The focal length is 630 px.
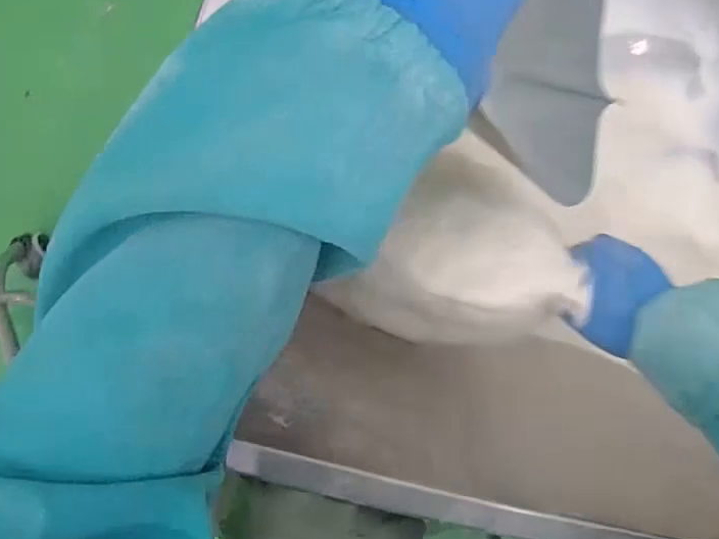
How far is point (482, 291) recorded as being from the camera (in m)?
0.391

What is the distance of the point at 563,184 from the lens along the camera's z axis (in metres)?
0.350

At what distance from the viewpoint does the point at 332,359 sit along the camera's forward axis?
16.83 inches

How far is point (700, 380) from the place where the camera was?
35.9cm

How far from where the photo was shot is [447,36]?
25.1 centimetres

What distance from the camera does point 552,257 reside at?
0.432 metres

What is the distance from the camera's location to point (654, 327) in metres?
0.380

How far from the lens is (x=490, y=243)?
41.1cm
